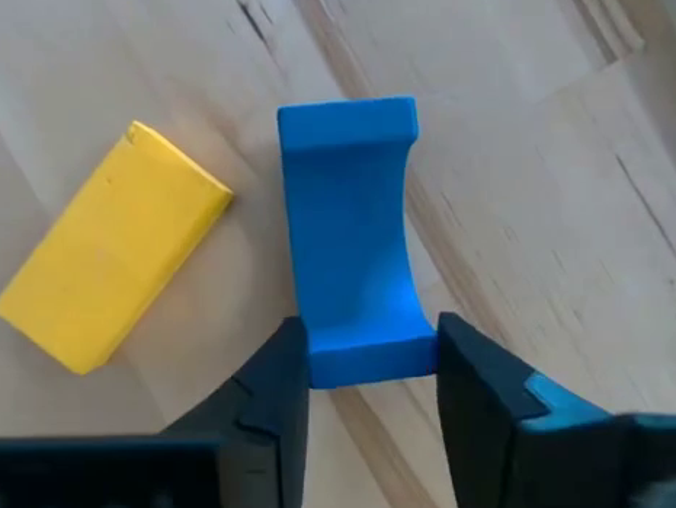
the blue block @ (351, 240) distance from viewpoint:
4.2 inches
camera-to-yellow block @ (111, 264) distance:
4.5 inches
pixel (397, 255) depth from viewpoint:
4.2 inches
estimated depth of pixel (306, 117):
3.9 inches
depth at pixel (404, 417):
5.3 inches
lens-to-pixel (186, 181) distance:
4.5 inches
